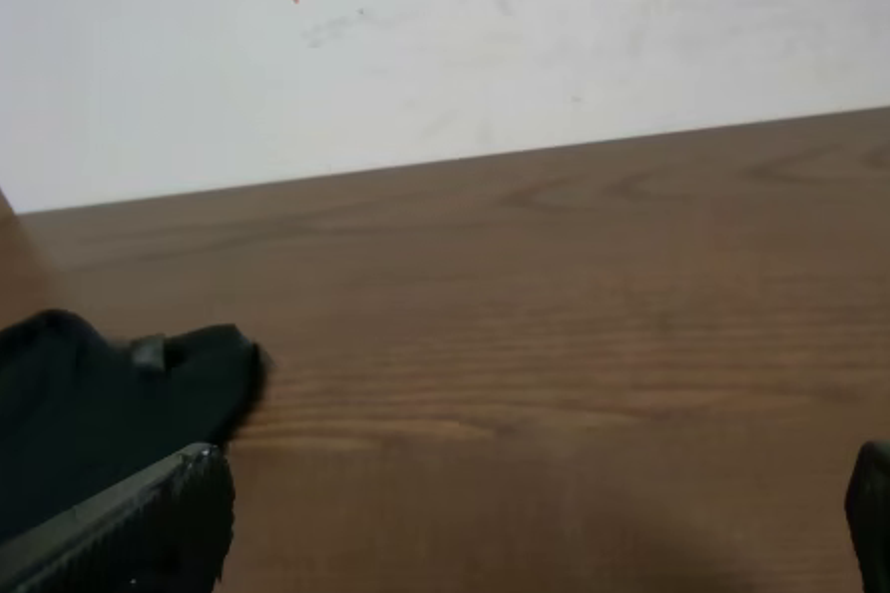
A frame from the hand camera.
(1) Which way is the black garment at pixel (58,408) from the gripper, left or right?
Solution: left
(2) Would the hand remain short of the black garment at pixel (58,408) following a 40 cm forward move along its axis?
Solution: no
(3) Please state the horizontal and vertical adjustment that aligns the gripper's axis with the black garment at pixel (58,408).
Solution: 24.1 cm to the left, 14.7 cm down
